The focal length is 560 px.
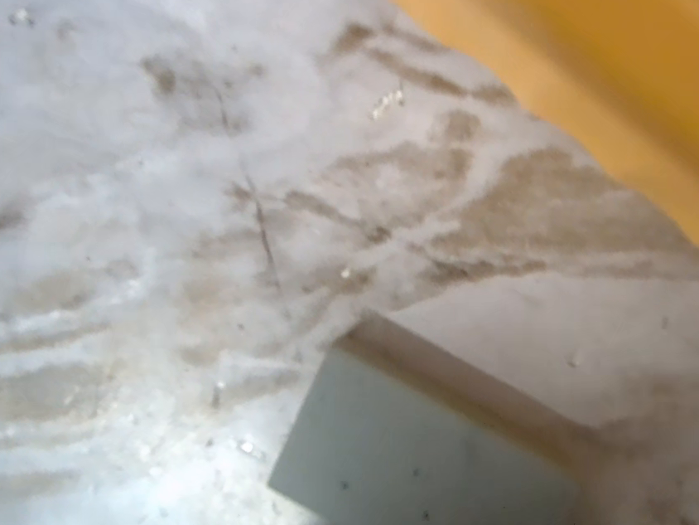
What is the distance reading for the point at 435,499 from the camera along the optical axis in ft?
0.28

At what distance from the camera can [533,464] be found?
0.08 m

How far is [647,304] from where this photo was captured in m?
0.09

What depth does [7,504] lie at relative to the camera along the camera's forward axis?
111 millimetres

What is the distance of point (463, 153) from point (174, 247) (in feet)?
0.17

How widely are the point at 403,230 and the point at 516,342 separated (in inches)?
1.02

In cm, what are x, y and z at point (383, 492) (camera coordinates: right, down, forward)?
(0.6, 3.3, 8.7)

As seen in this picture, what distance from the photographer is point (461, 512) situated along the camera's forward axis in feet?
0.28

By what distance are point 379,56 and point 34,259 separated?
0.223 ft

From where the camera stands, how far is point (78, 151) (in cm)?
10.7

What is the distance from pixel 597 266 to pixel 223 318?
0.06m

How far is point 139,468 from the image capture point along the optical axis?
106 millimetres

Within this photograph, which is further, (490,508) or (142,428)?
(142,428)

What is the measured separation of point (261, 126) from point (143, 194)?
23 mm

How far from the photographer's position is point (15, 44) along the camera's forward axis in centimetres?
10.9

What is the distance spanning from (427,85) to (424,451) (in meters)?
0.06

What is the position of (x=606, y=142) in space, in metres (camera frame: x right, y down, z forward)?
(0.037, -0.016, 0.075)

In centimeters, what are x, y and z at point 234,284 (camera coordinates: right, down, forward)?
(-1.8, 0.4, 10.1)

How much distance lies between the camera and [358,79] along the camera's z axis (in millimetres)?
96

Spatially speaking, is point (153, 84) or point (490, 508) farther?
point (153, 84)
